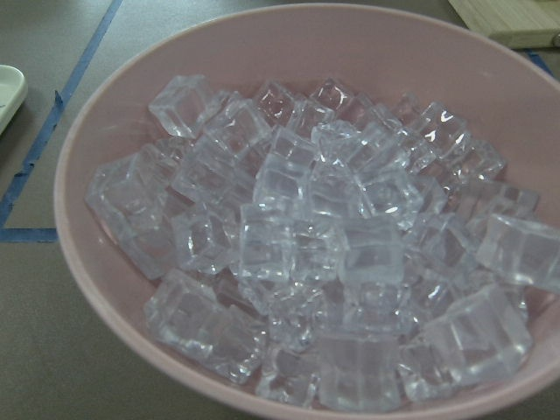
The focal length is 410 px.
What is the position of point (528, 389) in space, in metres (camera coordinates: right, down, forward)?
(0.059, 0.042, 0.097)

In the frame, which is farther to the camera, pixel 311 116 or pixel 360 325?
pixel 311 116

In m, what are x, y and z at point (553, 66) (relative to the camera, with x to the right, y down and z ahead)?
(0.236, -0.127, 0.350)

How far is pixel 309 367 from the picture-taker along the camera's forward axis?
0.145m

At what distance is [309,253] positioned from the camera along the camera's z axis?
0.162 m

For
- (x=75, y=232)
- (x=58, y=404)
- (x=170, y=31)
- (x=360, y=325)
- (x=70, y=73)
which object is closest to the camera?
(x=75, y=232)

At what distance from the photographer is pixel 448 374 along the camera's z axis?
0.132 metres

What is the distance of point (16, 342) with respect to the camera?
0.201m

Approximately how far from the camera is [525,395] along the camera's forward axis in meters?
0.096

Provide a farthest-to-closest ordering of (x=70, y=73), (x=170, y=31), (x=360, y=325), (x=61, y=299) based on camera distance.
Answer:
(x=170, y=31) > (x=70, y=73) > (x=61, y=299) > (x=360, y=325)

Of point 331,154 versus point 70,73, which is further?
point 70,73

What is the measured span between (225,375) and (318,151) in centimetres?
11.0

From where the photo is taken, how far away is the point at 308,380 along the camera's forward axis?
14.2cm

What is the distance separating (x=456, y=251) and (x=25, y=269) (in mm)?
223

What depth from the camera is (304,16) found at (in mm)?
213

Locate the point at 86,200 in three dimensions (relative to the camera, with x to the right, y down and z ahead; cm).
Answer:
(-7.0, -0.4, 14.7)

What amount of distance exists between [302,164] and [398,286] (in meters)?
0.069

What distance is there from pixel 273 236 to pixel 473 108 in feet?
0.409

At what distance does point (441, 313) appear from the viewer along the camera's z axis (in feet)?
0.473

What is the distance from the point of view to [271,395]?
14.0cm

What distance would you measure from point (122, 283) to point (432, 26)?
188 millimetres

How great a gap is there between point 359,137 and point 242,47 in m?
0.078

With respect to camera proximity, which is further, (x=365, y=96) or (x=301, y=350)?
(x=365, y=96)
